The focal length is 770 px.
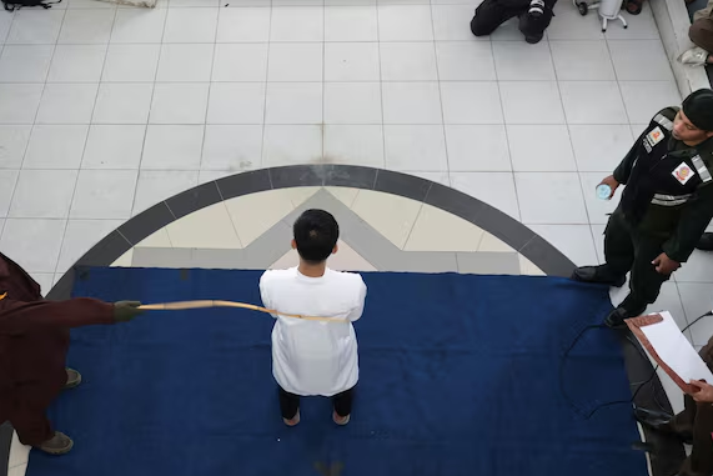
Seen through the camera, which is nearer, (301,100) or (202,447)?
(202,447)

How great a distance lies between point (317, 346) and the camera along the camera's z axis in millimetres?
3404

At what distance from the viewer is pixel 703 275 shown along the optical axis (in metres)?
5.03

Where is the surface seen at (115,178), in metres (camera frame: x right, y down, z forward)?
(-1.72, -0.43, 5.40)

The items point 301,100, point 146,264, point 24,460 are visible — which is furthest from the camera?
point 301,100

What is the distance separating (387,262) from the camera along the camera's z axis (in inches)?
198

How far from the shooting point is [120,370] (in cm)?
448

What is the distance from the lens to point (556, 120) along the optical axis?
19.2ft

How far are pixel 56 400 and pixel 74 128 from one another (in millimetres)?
2251

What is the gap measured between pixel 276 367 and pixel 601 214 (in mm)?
2681

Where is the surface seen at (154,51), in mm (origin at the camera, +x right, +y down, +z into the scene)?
(-1682, -1546, 6236)

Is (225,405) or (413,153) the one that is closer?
(225,405)

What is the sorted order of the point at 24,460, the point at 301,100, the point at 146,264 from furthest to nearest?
the point at 301,100, the point at 146,264, the point at 24,460

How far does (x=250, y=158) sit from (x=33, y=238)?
1.59 meters

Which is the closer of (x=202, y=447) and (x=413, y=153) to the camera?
(x=202, y=447)

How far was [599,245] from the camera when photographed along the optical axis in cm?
519

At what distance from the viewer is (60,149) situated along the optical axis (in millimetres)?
5562

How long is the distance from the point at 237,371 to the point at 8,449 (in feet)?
4.34

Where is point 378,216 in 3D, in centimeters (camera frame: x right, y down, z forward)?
(15, -15, 526)

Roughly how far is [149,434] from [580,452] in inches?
90.9

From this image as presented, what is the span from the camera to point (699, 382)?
11.6ft

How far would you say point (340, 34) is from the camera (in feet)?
21.0

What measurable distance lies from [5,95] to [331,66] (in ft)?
8.56
